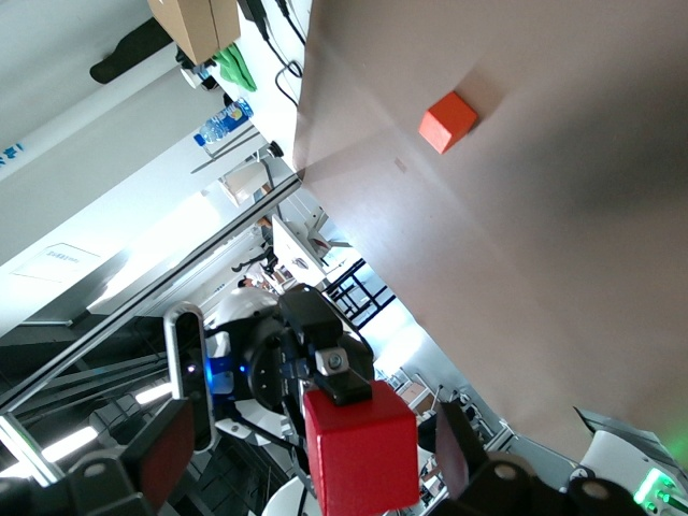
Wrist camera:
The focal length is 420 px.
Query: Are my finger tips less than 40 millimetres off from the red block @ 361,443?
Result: Yes
